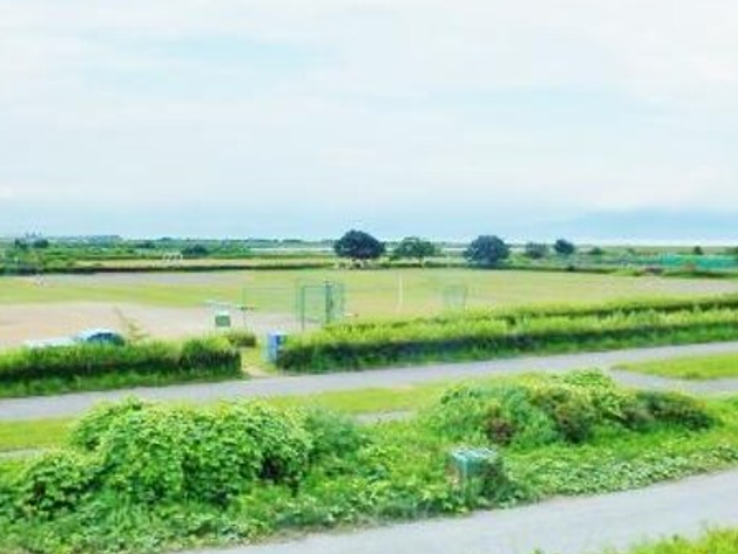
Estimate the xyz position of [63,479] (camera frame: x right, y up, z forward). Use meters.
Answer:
(-3.39, -2.24, 9.81)

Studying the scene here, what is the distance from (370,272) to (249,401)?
212ft

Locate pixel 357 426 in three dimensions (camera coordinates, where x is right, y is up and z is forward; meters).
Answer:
(-0.17, -2.10, 12.61)

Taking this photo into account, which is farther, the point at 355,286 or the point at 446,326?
the point at 355,286

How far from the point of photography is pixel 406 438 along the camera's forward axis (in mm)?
12904

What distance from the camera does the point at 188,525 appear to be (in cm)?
939

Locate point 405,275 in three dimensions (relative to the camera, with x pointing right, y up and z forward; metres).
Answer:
(2.73, 0.05, 70.32)

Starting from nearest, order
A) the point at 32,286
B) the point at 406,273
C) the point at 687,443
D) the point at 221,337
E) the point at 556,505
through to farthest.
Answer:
the point at 556,505
the point at 687,443
the point at 221,337
the point at 32,286
the point at 406,273

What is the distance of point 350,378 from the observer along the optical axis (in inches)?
853

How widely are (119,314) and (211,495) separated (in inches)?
1138

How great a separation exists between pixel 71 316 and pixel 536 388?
2845 cm

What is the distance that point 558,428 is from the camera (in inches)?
528

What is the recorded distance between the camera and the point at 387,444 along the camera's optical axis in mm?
12396

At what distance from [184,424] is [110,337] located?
40.2 feet

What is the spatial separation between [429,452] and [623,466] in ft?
8.54

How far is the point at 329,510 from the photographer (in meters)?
9.93

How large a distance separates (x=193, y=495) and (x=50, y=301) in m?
38.6

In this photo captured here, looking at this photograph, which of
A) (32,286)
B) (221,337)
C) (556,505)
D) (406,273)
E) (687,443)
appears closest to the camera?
(556,505)

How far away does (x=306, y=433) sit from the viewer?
1139 centimetres

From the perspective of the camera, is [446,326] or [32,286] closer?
[446,326]

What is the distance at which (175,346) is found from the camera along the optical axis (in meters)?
21.2

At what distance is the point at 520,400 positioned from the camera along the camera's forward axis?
1387cm

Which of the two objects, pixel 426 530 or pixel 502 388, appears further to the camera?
pixel 502 388
